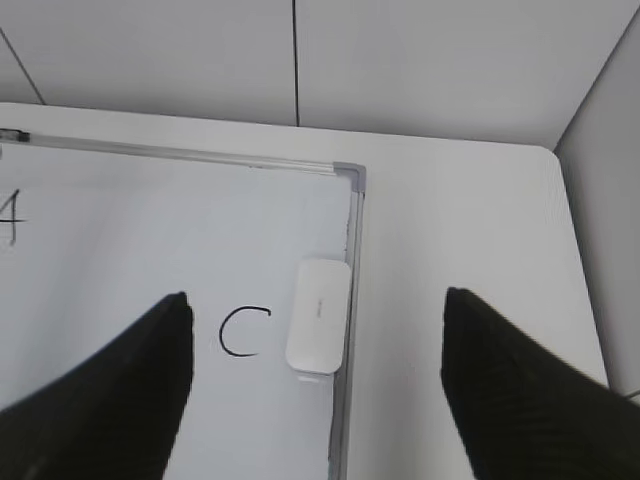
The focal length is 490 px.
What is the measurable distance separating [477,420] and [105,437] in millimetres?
71

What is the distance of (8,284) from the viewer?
1.995ft

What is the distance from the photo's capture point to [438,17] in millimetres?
605

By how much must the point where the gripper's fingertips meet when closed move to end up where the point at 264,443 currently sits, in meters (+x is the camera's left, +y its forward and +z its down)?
(0.059, 0.389, 0.204)

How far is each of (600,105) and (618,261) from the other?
0.680 feet

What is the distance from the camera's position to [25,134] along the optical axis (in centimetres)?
74.4

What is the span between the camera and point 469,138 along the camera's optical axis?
2.538 ft

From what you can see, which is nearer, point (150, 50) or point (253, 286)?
point (253, 286)

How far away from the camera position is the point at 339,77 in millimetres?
699

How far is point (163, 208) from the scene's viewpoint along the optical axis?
2.187 feet

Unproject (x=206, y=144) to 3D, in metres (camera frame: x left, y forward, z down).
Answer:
(0.174, 0.739, -0.116)

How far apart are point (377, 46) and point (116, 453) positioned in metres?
0.64

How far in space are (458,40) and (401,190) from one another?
20.7 cm

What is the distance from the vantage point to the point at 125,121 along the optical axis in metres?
0.77

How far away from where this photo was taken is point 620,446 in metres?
0.06

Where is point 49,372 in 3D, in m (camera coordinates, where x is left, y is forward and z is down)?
(0.303, 0.550, 0.168)

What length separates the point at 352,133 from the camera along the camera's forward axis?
0.75m

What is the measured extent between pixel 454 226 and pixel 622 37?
11.95 inches

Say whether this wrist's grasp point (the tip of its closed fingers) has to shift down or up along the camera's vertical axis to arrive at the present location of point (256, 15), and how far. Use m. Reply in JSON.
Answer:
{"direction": "up", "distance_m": 0.289}

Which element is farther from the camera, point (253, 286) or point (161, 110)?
point (161, 110)

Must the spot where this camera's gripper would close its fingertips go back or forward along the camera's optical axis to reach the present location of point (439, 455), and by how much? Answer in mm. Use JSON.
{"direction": "forward", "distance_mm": 391}

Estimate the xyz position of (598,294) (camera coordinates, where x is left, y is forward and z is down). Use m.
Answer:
(-0.344, 0.616, 0.091)

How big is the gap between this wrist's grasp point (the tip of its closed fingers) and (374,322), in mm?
482

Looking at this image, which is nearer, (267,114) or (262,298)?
(262,298)

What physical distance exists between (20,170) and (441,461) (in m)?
0.67
